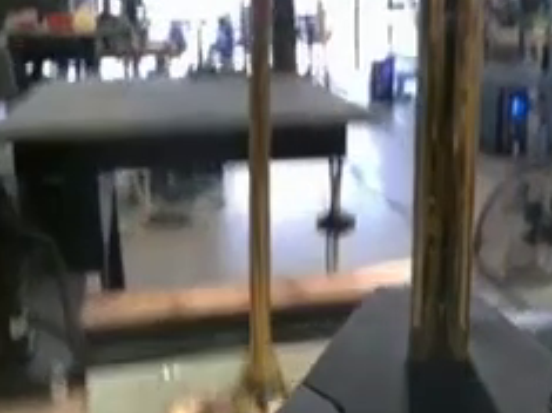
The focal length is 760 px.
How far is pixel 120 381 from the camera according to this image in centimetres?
28.5

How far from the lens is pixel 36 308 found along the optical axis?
0.615 m

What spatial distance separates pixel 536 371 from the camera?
2.99 inches

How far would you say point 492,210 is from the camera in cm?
268.7

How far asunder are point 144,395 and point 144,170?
62.9 cm

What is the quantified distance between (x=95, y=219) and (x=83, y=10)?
3.027 metres

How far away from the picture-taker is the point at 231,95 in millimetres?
1086

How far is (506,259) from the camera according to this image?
2702 mm

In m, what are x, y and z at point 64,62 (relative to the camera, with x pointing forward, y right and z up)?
(3.807, -1.025, 0.710)

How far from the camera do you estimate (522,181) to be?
2669 millimetres

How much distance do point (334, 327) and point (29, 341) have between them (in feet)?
0.804

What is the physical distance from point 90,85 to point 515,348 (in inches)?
46.80

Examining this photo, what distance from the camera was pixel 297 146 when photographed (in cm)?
92.1

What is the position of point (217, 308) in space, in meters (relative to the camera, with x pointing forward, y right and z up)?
(0.689, -0.051, -0.091)

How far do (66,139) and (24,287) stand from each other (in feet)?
0.957

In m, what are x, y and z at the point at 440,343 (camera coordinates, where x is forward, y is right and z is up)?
(0.083, 0.018, -0.015)

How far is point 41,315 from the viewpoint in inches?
24.43
